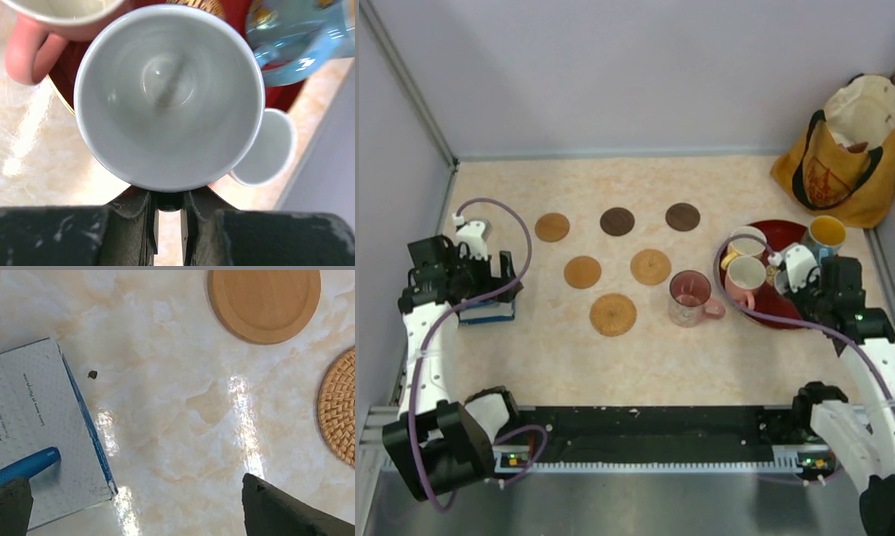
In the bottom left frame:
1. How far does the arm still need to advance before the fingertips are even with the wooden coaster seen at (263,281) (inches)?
7.5
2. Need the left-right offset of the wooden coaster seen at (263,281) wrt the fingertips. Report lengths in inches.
right by 3.8
